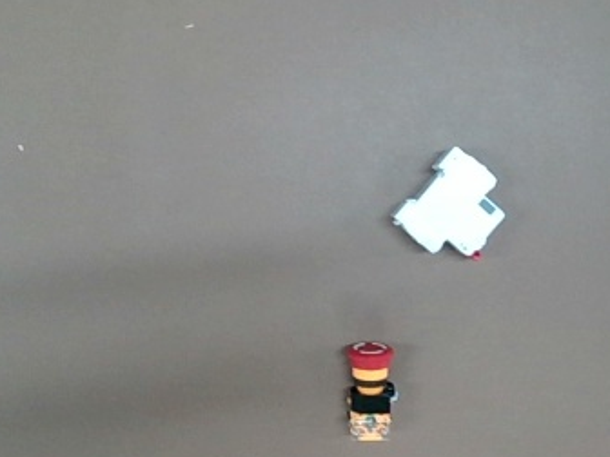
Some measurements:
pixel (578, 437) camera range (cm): 59.1
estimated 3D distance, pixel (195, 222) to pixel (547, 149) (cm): 29.7
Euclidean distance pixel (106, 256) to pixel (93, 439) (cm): 15.8
